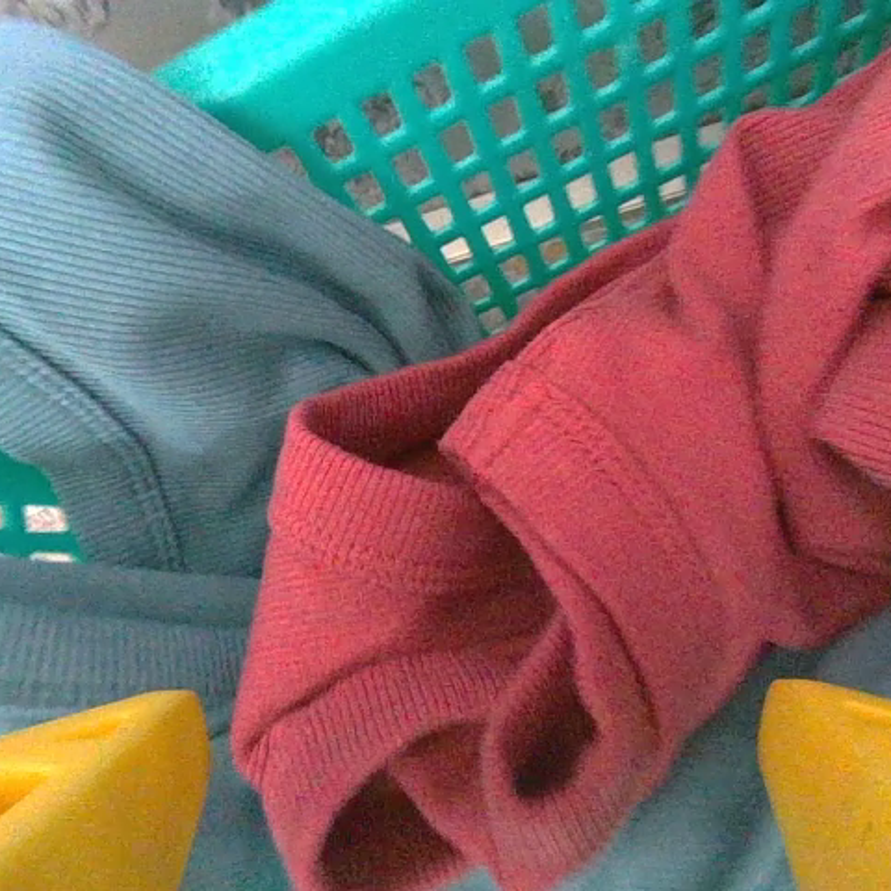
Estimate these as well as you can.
[request] How far left/right must the TCP travel to sit in line with the teal basket located at (624,112) (millimetres)? Tell me briefly.
[reply] Probably 31 mm to the right.
[request] If we only count the gripper's forward direction, how far is the teal basket located at (624,112) from the fingertips (millimetres)? Tell me briefly.
[reply] The teal basket located at (624,112) is 97 mm ahead.
[request] For the teal basket located at (624,112), give the up-or-down offset from the gripper's boresight in the wrist image. Report lengths in millimetres. Tell me briefly.
[reply] 71 mm up.
